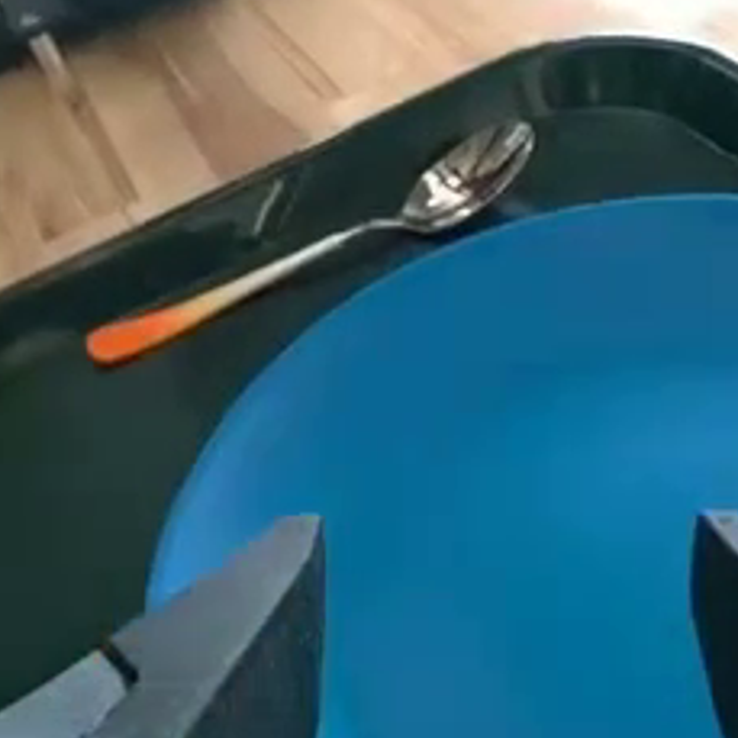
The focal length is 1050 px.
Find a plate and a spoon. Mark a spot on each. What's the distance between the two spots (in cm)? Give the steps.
Plate: pixel (655, 359), depth ≈ 30.3 cm
Spoon: pixel (472, 175), depth ≈ 37.8 cm
Offset in the image plane ≈ 8.4 cm
Depth offset = 37.8 − 30.3 = 7.5 cm
Straight-line distance = √(offset in the image plane² + depth offset²) = √(8.4² + 7.5²) = 11.3 cm
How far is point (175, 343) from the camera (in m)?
0.365
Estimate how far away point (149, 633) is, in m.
0.076
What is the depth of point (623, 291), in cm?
31.2
